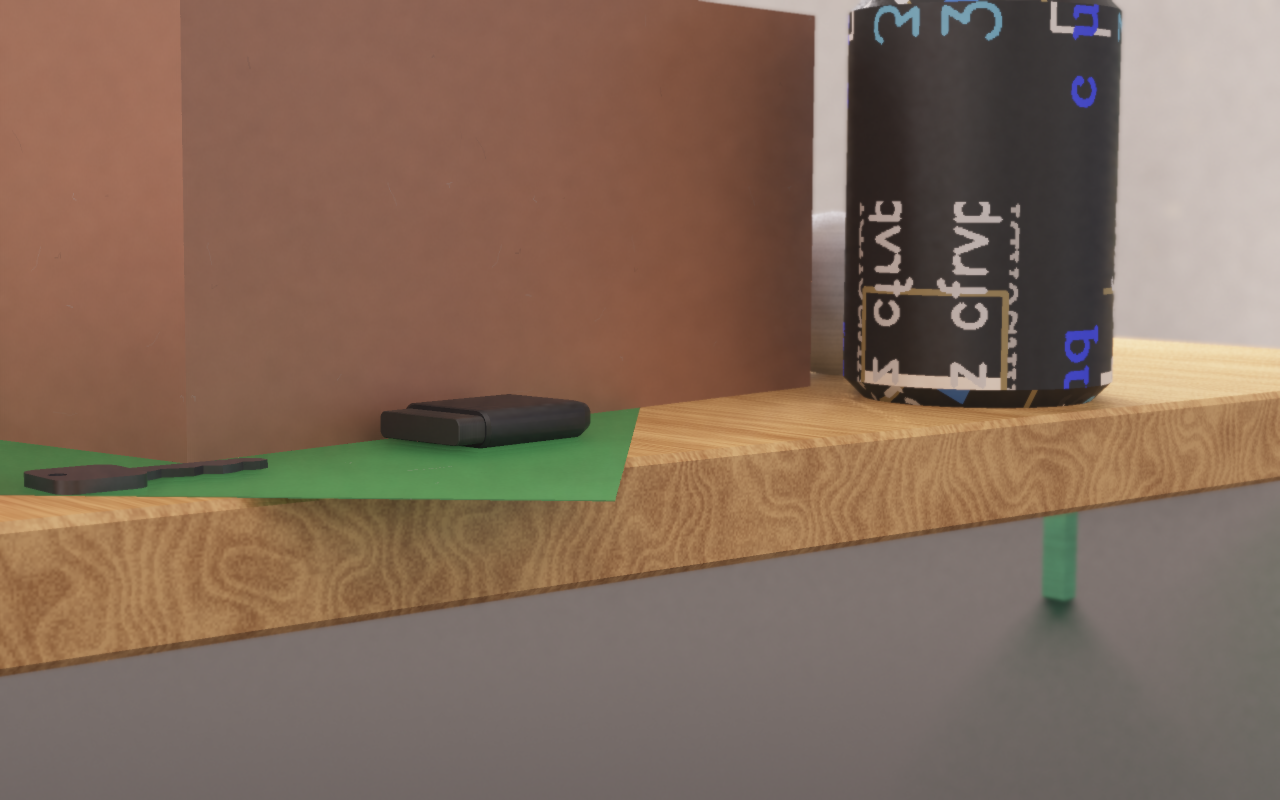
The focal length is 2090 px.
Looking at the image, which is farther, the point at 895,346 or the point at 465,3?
the point at 895,346

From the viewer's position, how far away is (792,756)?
2701 millimetres

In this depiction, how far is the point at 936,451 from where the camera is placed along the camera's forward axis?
1.865ft

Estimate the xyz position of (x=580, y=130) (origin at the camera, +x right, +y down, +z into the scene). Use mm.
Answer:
(-17, -75, 584)

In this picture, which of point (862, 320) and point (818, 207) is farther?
point (818, 207)

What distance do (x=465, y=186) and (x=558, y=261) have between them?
0.043 m

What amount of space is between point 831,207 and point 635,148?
4.055 m

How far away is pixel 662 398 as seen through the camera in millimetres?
622

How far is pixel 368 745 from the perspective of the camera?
2.743 metres

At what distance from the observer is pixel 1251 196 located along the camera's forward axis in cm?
542.2

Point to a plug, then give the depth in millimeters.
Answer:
(487, 421), 509 millimeters

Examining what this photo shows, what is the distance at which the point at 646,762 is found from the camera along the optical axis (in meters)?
2.669

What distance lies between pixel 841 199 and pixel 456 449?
4179mm

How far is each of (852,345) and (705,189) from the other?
0.217ft

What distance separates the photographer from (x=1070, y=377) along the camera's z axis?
24.36 inches

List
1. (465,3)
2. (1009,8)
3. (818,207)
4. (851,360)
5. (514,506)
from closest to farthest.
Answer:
(514,506) → (465,3) → (1009,8) → (851,360) → (818,207)

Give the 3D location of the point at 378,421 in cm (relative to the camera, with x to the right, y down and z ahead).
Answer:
(-6.6, 0.5, 52.9)

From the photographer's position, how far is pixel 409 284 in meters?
0.534
